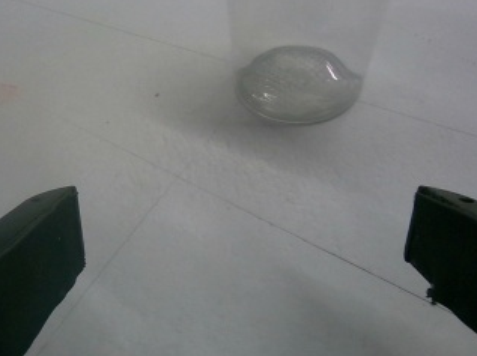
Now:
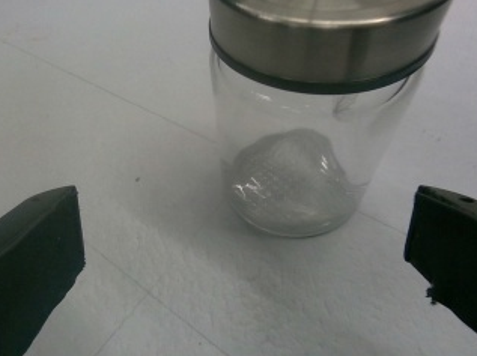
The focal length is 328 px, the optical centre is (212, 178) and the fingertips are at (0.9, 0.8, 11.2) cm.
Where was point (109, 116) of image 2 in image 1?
[123, 49]
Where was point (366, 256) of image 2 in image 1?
[368, 132]
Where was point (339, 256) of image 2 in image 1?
[344, 134]
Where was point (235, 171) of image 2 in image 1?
[249, 76]
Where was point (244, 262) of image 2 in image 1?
[261, 147]
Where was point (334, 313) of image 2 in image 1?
[343, 175]
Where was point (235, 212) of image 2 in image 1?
[249, 110]
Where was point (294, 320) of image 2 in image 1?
[309, 184]
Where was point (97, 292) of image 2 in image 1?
[132, 181]
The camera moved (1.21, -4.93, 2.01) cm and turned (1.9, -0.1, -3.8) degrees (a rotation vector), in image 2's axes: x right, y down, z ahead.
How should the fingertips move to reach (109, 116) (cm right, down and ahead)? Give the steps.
In image 1: (123, 49)
Lens distortion: small
With the camera's turn undone = (123, 49) rotated by (-1.9, 0.1, 3.8) degrees = (133, 56)
Disparity in y = 56 - 116 = -60 px
Pixels from centre = 56 - 178 = -122 px
Depth = (focal length × move down - pixels from centre × move ahead) / disparity = (328 × (-4.93) - (-122) × 2.01) / (-60) = (-1617.04 - (-245.22)) / (-60) = -1371.82 / (-60) = 22.9 cm
Right of the camera = (x - centre x) × depth / focal length = (109 - 212) × 22.9 / 328 = -7.2 cm
Down from the camera = (y - centre y) × depth / focal length = (116 - 178) × 22.9 / 328 = -4.3 cm
From the fingertips = (right, down, depth) - fingertips = (-7.2, -4.3, 22.9) - (0.9, 0.8, 11.2) = (-8.1, -5.1, 11.7) cm
Would closing now pinch that exact spot? no
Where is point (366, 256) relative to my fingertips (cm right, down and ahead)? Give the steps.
In image 1: (368, 132)
Lens distortion: small
With the camera's turn undone = (368, 132) rotated by (-1.9, 0.1, 3.8) degrees = (370, 153)
Disparity in y = 153 - 256 = -103 px
Pixels from centre = 153 - 178 = -25 px
Depth = (focal length × move down - pixels from centre × move ahead) / disparity = (328 × (-4.93) - (-25) × 2.01) / (-103) = (-1617.04 - (-50.25)) / (-103) = -1566.79 / (-103) = 15.2 cm
Right of the camera = (x - centre x) × depth / focal length = (366 - 212) × 15.2 / 328 = 7.1 cm
Down from the camera = (y - centre y) × depth / focal length = (256 - 178) × 15.2 / 328 = 3.6 cm
From the fingertips = (right, down, depth) - fingertips = (7.1, 3.6, 15.2) - (0.9, 0.8, 11.2) = (6.2, 2.8, 4.0) cm
Would closing now pinch that exact spot? no
